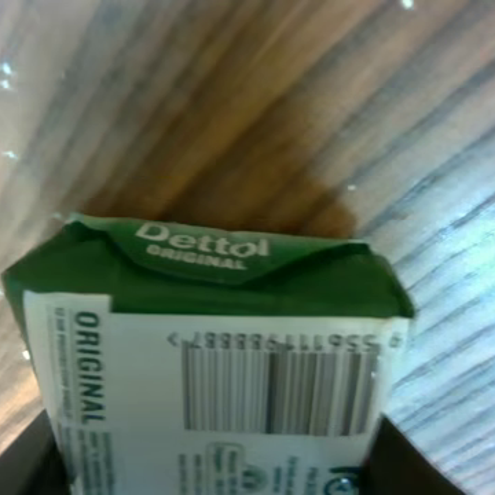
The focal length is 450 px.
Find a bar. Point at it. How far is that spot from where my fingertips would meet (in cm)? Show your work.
Where the fingertips would meet: pixel (211, 409), depth ≈ 9.5 cm
Bar: pixel (216, 345), depth ≈ 5.6 cm
Ahead = object depth - fingertip depth = 5.6 - 9.5 = -3.9 cm
Right of the fingertips ≈ 0.1 cm
Down from the fingertips ≈ -2.2 cm
Straight-line distance = √(ahead² + right² + down²) = √((-3.9)² + 0.1² + (-2.2)²) = 4.5 cm
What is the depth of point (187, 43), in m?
0.068
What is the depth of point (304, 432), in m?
0.061
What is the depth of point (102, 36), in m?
0.069
